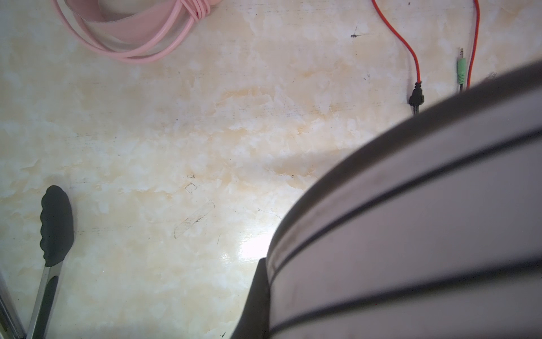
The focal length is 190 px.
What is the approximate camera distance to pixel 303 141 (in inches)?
10.74

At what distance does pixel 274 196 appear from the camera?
27.3cm

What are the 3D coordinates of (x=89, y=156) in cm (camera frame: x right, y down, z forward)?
(-24.7, -0.5, 25.4)

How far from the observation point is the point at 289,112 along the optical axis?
0.885 ft

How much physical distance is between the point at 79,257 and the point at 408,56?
534mm

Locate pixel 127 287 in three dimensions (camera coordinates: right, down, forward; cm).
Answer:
(-20.4, 16.4, 26.3)

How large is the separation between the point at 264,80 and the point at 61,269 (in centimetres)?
36.6

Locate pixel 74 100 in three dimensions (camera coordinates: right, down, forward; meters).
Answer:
(-0.263, -0.075, 0.250)

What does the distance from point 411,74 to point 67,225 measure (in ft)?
1.673

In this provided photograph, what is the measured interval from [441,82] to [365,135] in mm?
138

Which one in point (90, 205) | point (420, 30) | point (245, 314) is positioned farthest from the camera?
point (420, 30)

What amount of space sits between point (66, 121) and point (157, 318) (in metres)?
0.279

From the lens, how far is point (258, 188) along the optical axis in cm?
27.1

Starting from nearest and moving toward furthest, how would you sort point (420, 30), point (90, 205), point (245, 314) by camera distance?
point (245, 314)
point (90, 205)
point (420, 30)

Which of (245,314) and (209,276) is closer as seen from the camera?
(245,314)

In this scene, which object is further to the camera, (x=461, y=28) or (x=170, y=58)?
(x=461, y=28)

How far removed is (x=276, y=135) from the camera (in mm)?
270

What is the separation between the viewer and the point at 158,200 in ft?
0.860

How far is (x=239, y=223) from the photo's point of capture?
0.271 m

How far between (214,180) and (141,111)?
0.131 meters

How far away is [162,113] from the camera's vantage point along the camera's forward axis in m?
0.258

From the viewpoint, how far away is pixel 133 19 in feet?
0.665

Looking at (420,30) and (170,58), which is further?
(420,30)
